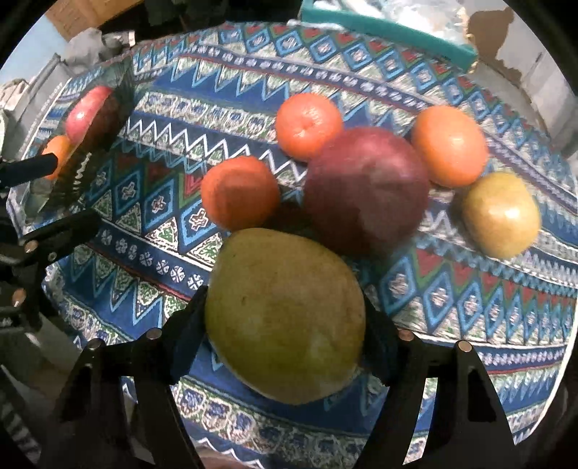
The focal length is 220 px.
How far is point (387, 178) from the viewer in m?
0.087

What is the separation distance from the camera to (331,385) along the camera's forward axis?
7.4 cm

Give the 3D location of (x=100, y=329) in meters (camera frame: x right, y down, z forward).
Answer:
(-0.142, 0.076, 0.121)

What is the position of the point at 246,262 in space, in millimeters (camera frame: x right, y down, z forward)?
(-13, 12, 88)

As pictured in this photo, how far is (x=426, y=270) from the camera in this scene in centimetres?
13.0

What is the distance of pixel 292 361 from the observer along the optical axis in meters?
0.071

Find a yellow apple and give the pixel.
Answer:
[502,217]

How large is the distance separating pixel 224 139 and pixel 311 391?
17.1 centimetres

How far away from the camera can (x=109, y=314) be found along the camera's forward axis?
0.414 feet

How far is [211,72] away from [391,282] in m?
0.237

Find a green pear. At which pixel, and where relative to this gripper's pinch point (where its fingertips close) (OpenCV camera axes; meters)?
[285,314], offset (0.001, -0.008, -0.054)

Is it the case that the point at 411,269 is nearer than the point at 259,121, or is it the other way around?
the point at 411,269

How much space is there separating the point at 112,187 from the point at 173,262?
0.088m

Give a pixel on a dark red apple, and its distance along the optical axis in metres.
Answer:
(365,191), 0.088 metres

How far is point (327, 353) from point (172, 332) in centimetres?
6.0

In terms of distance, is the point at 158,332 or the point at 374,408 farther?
the point at 374,408

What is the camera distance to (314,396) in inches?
2.93

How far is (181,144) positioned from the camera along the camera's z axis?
0.156 metres

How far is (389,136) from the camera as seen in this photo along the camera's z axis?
91 mm

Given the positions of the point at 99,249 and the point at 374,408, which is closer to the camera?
the point at 374,408
